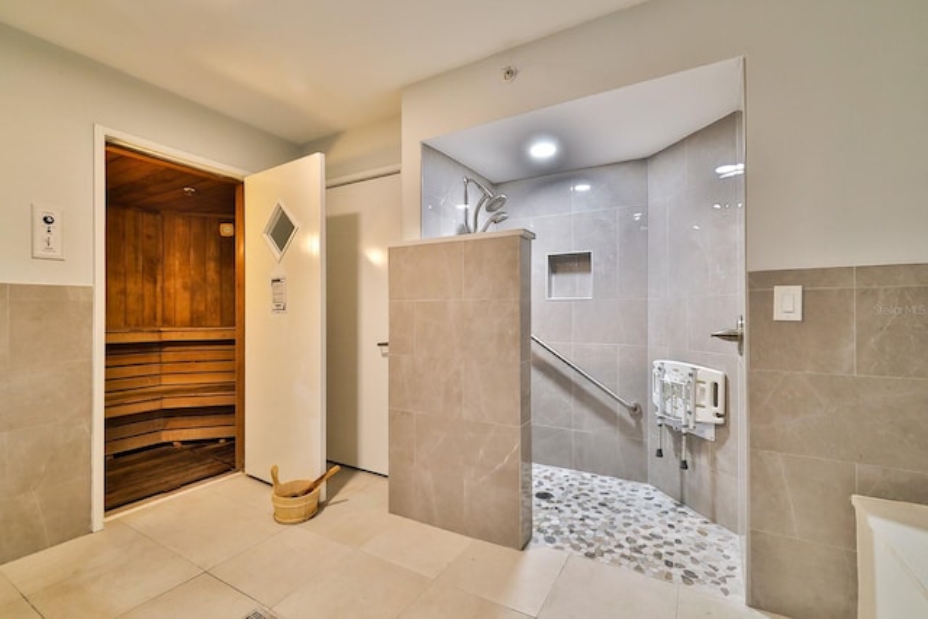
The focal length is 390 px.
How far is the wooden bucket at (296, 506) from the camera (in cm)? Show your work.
Endpoints: (272, 509), (319, 504)
Physical size ≈ 24.3 cm
Apparent size = √((319 - 272)² + (509 - 504)²) = 47 px
Distance = focal length × physical size / apparent size = 390 × 24.3 / 47 = 201.6 cm
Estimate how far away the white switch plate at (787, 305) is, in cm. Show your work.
Endpoints: (787, 285), (787, 321)
Physical size ≈ 12.7 cm
Apparent size = 321 - 285 = 36 px
Distance = focal length × physical size / apparent size = 390 × 12.7 / 36 = 137.6 cm
